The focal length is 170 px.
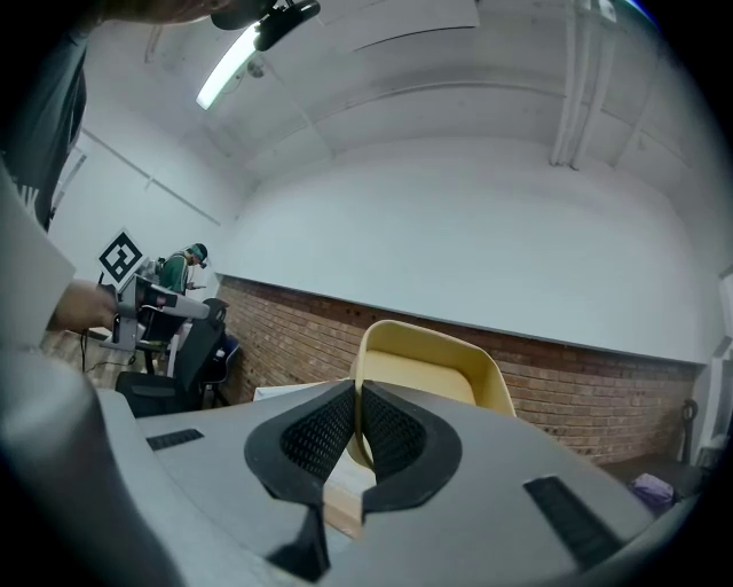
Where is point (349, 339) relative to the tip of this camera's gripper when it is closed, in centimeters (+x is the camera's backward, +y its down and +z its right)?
(-102.0, 26.0, -7.7)

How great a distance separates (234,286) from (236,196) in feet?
5.192

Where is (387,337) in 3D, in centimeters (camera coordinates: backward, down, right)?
(-15.6, 4.1, 2.3)

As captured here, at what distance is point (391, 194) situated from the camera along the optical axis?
4.019 feet

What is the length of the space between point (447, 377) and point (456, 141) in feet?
6.428

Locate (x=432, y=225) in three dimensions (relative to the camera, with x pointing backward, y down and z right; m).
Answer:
(-1.008, -0.427, 0.441)

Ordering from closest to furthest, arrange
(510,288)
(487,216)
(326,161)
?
(510,288) < (487,216) < (326,161)

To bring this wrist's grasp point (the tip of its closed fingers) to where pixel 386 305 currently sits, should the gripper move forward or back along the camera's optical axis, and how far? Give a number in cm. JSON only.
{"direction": "forward", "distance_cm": 85.3}

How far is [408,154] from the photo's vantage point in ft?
4.355

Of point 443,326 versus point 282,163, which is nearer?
point 443,326

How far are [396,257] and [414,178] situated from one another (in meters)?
0.738

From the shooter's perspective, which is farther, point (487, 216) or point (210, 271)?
point (210, 271)

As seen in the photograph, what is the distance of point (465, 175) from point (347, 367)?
1.603 metres

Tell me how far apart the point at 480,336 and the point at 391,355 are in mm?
929

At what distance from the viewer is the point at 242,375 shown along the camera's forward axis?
4.726 ft

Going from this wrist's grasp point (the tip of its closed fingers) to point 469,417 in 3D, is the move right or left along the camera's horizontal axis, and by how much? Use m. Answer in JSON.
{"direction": "right", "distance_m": 0.055}

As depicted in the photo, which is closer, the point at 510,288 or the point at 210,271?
the point at 510,288

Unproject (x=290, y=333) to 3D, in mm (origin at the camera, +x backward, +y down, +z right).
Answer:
(-1351, 332, -596)

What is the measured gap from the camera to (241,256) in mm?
1860

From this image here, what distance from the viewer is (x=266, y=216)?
1.926 m

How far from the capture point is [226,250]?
85.06 inches

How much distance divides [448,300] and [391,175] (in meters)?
1.153

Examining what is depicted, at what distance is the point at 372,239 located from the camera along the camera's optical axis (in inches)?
45.15

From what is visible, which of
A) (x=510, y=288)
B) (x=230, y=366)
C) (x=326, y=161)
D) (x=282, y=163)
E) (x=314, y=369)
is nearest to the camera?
(x=510, y=288)

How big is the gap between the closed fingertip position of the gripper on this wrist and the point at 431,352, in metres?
0.098

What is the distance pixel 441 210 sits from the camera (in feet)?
3.336

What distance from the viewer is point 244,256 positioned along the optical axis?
1813mm
